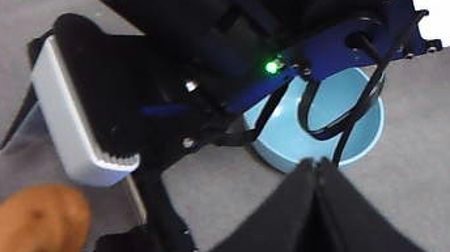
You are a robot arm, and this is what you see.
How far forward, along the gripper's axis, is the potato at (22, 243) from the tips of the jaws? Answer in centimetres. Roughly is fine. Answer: Roughly 20 centimetres.
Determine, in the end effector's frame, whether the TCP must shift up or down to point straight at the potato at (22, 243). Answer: You'd move down.
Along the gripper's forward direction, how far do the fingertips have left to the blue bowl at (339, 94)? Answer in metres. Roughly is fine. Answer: Close to 0.38 metres.
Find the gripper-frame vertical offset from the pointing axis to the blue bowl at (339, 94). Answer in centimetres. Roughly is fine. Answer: Shift 15 centimetres down.
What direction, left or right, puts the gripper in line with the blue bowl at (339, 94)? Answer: right
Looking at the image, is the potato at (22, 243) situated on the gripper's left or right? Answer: Left, as far as I can tell.
